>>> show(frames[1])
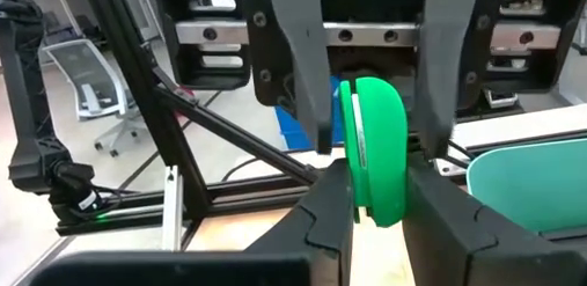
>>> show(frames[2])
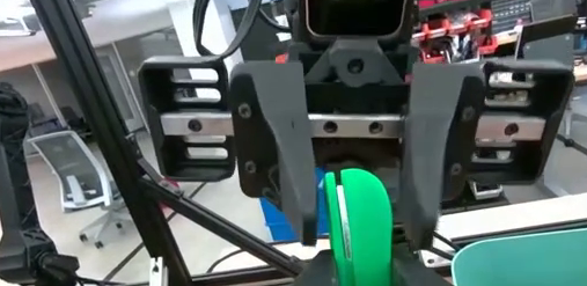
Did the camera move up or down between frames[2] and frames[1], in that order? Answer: down
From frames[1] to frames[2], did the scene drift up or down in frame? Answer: down
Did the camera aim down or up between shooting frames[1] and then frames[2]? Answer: up
